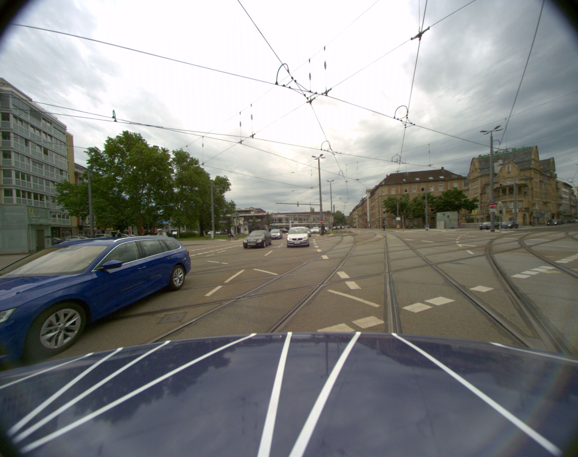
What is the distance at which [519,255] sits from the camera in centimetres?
888

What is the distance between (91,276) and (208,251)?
12.8 meters

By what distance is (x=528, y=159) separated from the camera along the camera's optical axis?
68766mm

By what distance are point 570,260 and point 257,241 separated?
1534cm

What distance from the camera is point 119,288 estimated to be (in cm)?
358

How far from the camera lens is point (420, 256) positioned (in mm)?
9834

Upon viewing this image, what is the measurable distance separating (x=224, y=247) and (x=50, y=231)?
59.4ft

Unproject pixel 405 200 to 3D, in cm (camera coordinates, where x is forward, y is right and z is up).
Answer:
(5778, 3275, 846)

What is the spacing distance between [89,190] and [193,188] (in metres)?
18.8

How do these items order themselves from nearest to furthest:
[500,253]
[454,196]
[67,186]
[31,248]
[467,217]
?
[500,253], [31,248], [67,186], [454,196], [467,217]

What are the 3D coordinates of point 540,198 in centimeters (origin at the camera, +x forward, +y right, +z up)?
(7403, 9132, 1178)

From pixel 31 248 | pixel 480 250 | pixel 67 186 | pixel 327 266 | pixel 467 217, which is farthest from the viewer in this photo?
pixel 467 217

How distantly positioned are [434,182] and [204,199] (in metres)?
70.5

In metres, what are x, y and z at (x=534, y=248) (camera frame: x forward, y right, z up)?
(10.57, 12.75, -0.95)

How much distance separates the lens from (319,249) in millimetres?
14191

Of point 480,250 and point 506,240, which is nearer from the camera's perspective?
point 480,250

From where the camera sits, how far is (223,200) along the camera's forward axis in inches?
2005

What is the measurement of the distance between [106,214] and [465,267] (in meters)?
41.2

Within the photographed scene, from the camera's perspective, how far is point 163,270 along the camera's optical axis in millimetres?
4787

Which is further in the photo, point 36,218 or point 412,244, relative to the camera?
point 36,218

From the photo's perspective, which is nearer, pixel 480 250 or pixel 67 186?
pixel 480 250

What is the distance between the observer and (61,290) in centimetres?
289

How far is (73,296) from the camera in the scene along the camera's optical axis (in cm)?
289
